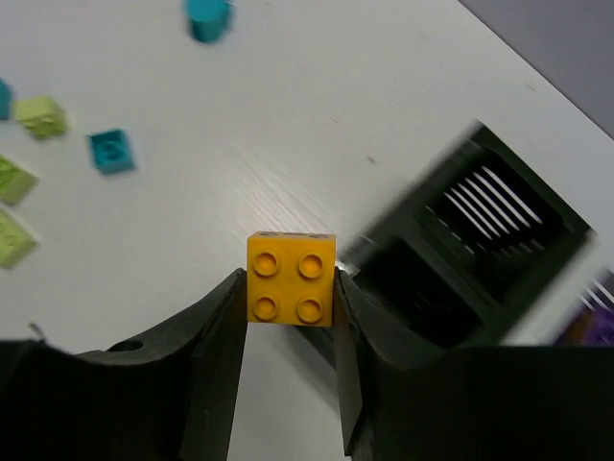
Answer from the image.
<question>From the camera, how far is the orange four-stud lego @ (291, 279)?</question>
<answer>5.5 inches, roughly.</answer>
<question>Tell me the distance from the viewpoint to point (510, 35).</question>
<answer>That's 16.3 inches.</answer>
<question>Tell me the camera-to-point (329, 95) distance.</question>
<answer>The camera is 15.5 inches from point (329, 95).</answer>
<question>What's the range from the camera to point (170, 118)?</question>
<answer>The depth is 14.8 inches.</answer>
